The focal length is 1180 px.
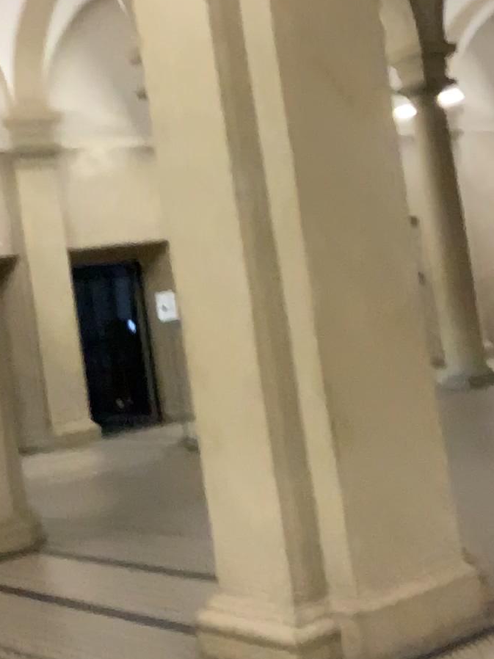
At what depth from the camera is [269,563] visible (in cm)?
493

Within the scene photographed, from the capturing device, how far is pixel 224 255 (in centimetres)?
483

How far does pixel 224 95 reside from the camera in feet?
16.0

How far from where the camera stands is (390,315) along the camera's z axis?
16.0 ft

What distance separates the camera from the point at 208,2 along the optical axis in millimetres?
4839

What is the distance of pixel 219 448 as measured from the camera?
5.01 metres

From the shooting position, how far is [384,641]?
16.0 ft

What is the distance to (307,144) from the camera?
485cm

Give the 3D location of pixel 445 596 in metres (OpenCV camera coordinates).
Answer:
(0.83, 1.12, 5.02)

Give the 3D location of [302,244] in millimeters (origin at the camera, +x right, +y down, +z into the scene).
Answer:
(226, -349, 4813)

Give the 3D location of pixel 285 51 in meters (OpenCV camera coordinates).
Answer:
(0.16, -1.16, 4.85)

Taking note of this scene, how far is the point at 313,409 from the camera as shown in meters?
4.80
